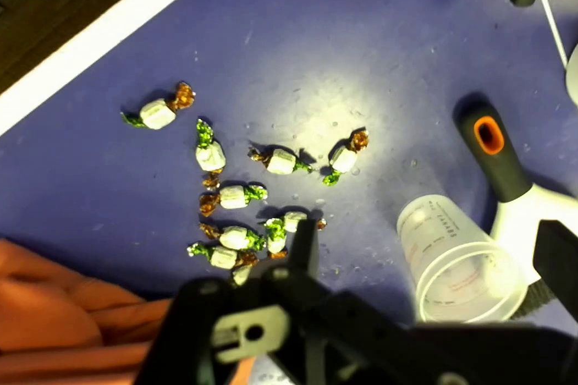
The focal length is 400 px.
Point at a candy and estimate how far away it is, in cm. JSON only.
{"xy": [156, 114], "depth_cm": 30.9}
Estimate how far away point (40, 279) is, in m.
0.348
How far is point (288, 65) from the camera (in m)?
0.325
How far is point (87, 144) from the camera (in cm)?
32.8
